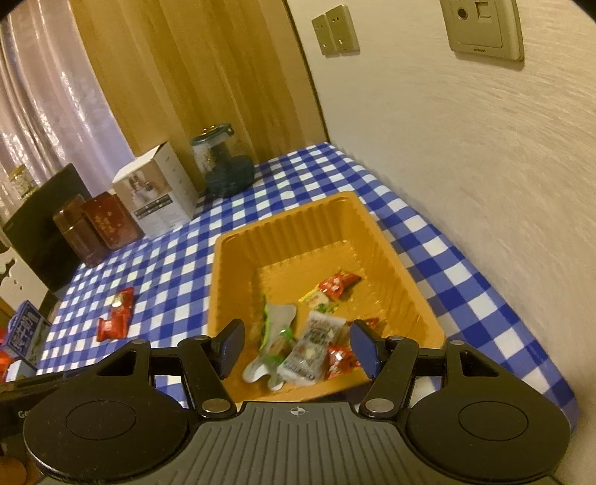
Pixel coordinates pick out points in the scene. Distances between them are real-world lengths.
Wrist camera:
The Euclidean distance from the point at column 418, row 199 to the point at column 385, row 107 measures 15.2 centimetres.
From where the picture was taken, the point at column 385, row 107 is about 36.6 centimetres away.
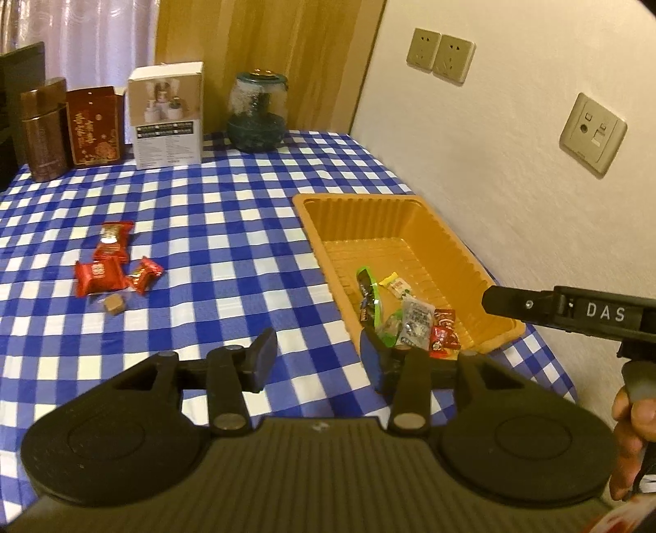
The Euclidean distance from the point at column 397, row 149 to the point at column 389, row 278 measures 37.2 centimetres.
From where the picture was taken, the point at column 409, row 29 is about 50.5 centimetres away.
